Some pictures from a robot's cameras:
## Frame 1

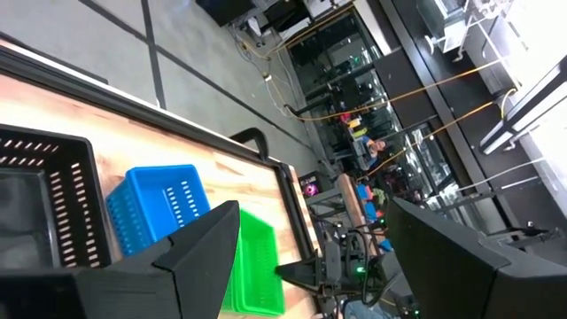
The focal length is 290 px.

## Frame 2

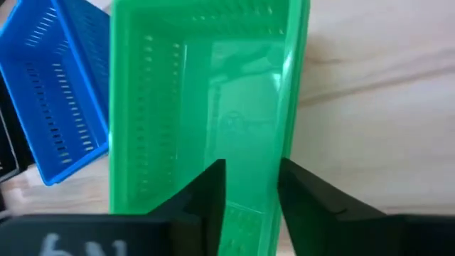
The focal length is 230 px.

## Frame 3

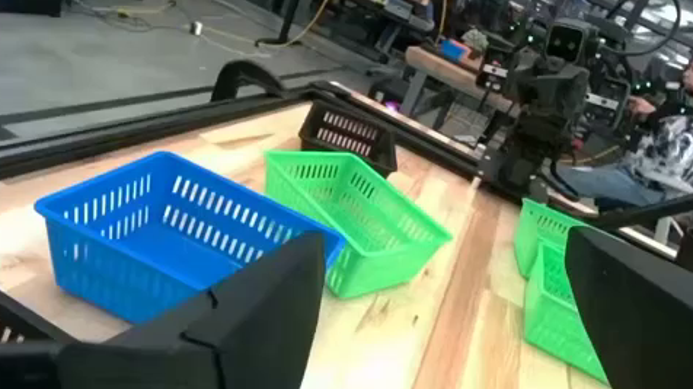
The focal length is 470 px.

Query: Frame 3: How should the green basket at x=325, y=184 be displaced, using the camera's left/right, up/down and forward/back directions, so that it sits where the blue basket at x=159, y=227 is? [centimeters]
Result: left 10.3, down 2.8 and back 12.8
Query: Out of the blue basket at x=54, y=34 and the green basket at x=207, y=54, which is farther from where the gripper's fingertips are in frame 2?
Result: blue basket
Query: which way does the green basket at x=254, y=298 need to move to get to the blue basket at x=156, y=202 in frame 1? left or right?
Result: left
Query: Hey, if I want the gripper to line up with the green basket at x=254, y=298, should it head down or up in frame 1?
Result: down
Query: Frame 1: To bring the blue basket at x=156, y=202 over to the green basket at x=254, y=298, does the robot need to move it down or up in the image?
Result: down
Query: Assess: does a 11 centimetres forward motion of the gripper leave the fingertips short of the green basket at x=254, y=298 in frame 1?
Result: Yep
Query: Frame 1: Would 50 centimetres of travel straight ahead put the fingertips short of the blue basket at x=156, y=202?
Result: Nope
